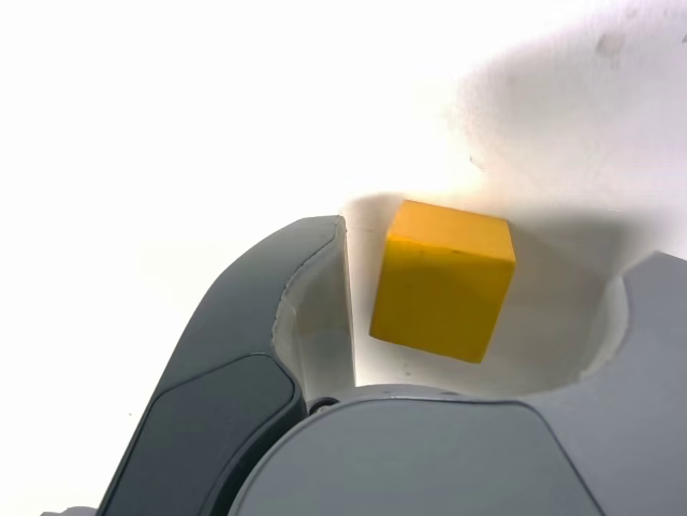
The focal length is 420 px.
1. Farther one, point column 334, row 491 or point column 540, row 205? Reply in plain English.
When point column 334, row 491 and point column 540, row 205 are compared by camera distance, the farther is point column 540, row 205.
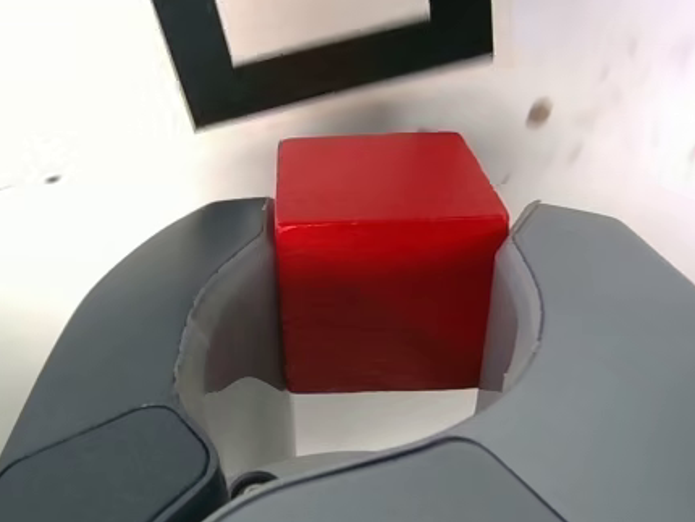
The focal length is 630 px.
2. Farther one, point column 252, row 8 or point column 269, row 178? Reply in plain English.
When point column 252, row 8 and point column 269, row 178 are compared by camera distance, the farther is point column 269, row 178.
